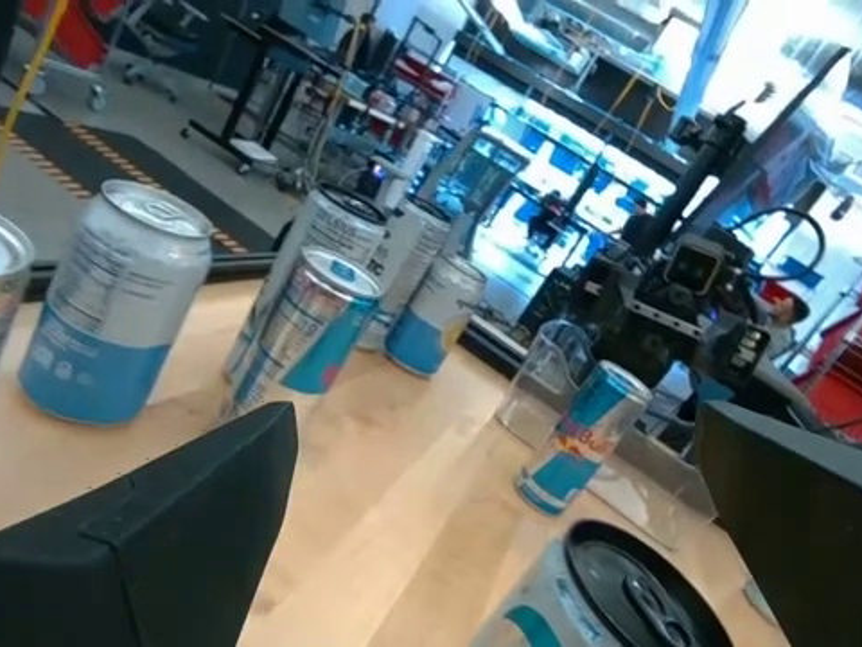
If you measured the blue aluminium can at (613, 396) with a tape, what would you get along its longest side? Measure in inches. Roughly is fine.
Estimated 6 inches.

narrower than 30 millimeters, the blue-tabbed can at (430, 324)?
no

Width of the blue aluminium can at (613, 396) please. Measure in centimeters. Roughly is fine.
It's about 5 centimeters across.

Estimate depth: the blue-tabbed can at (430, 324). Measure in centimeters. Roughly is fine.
I'd estimate 60 centimeters.

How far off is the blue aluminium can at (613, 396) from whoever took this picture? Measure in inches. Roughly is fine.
19 inches.

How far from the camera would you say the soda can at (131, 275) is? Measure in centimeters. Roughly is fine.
Roughly 28 centimeters from the viewpoint.

